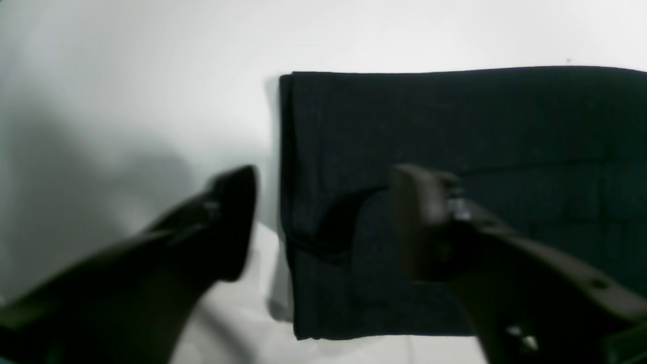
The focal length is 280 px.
Operator: Taking point <477, 170> as the closer one, how much farther is point <272, 161>?
Robot: ~3.3cm
Operator: How far is it from point <477, 170> over to point <227, 79>?
Robot: ~19.4cm
Operator: Give me the depth of point <274, 38>.
Robot: ~20.8cm
Operator: Could you estimate how far point <227, 79> is from the camera?
Robot: ~21.3cm
Operator: What's the depth to point <375, 263>?
Robot: ~18.7cm
Operator: In this image, is point <639, 72> over 14cm away from the camera? (Y/N)
Robot: Y
Operator: If I drew a straight line from point <375, 263> to point <272, 161>, how long would it be?
Robot: ~10.7cm
